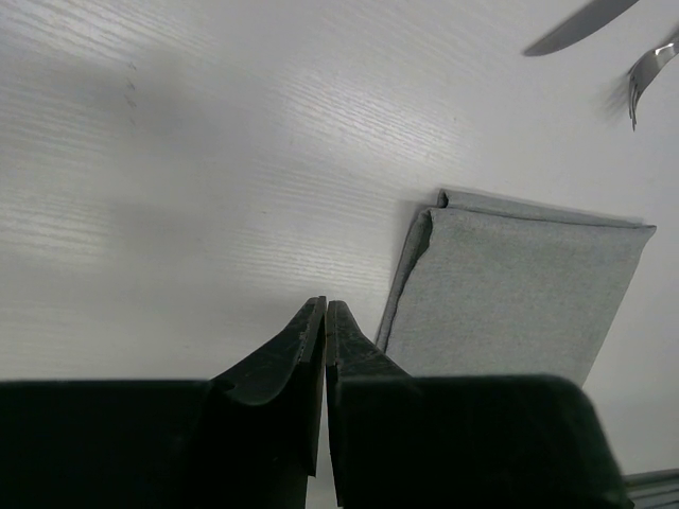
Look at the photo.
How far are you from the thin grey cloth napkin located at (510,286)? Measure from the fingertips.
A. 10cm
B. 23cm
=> B
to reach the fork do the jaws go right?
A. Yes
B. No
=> A
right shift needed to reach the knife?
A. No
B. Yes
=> B
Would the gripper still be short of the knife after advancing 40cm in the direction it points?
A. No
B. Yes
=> A
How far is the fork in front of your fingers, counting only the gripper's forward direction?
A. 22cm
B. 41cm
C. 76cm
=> A
